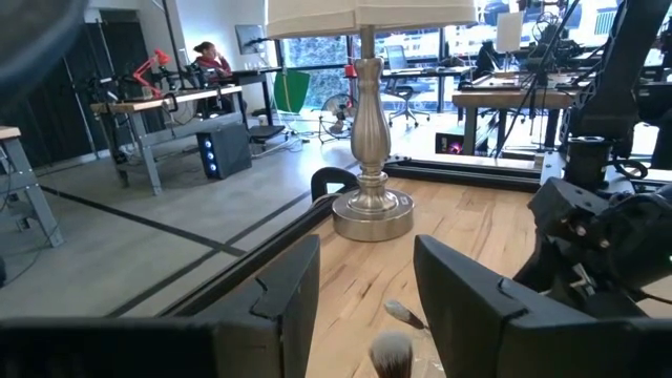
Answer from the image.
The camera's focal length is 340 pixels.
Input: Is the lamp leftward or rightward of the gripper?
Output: Right.
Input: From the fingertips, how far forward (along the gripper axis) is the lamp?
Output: About 36.1 centimetres.
